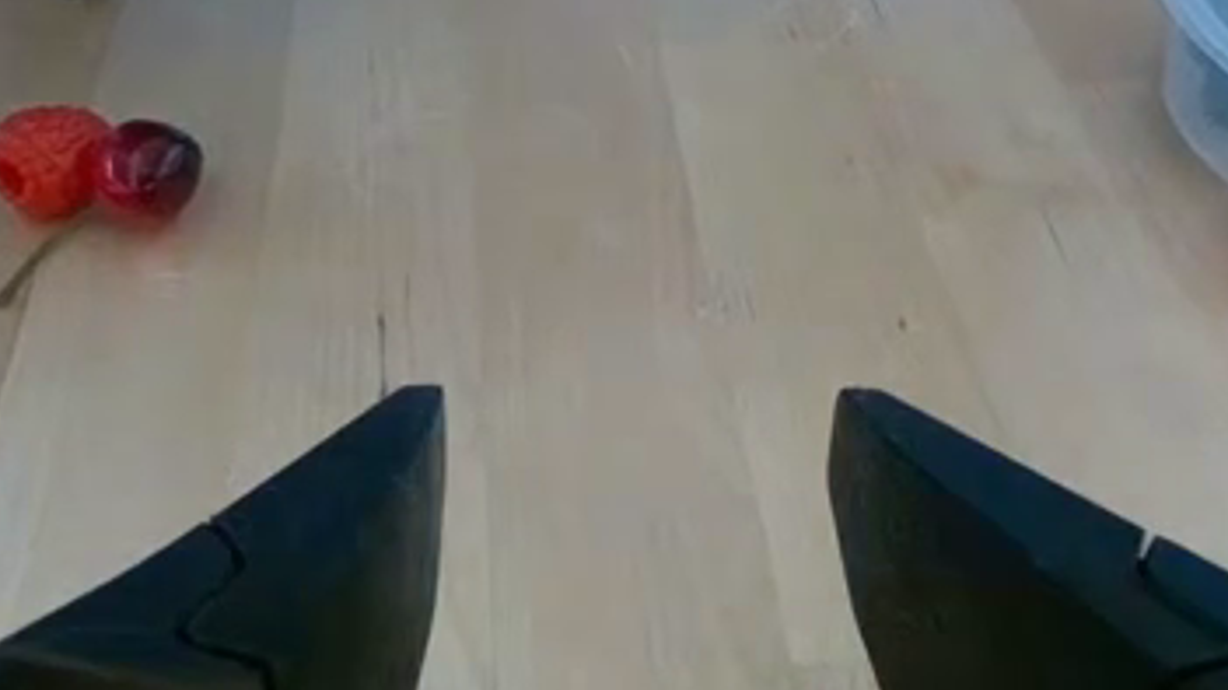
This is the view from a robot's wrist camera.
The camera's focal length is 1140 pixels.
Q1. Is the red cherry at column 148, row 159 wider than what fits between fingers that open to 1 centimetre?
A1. Yes.

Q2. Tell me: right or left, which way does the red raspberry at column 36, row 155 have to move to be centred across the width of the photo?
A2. Right.

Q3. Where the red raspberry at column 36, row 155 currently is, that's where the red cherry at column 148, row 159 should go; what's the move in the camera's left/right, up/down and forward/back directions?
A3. Left 2.4 centimetres, up 0.1 centimetres, forward 0.1 centimetres.

